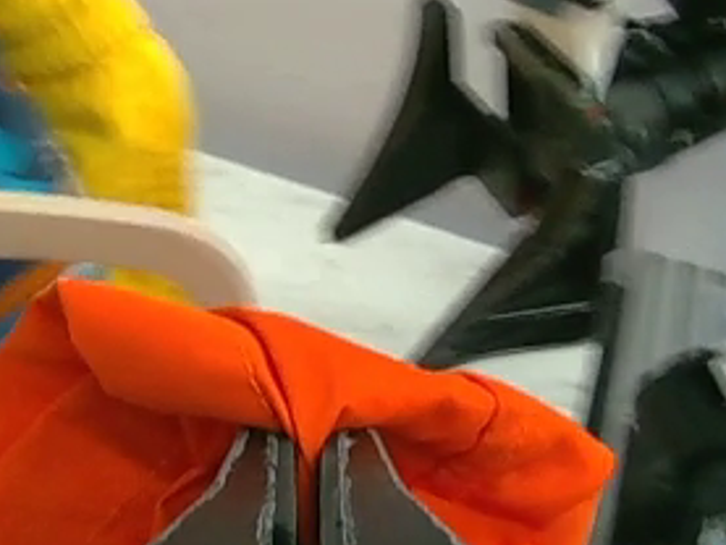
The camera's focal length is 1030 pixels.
> Depth check: is the spot at (680, 328) in front of the spot at (179, 150) from the camera's point of view? Yes or no?
no
> Depth check: is the spot at (653, 210) in front of the spot at (124, 520) from the camera's point of view? Yes or no?
no
> Depth check: is the spot at (14, 300) in front of the spot at (305, 373) from the camera's point of view? Yes or no?
no
> Compute the depth of the spot at (517, 111) in camera coordinates. I need it in cm.
43.6 centimeters
> For the log: distance between the spot at (653, 210) and the spot at (305, 373)? I need it in cm.
87.3 centimeters
> Compute the norm of the vector from the spot at (517, 111) to the spot at (680, 328). I need it in cm.
53.1 centimeters
> Measure the straight-line distance from the spot at (179, 150) to the spot at (14, 300). I need it in cm.
8.2 centimeters
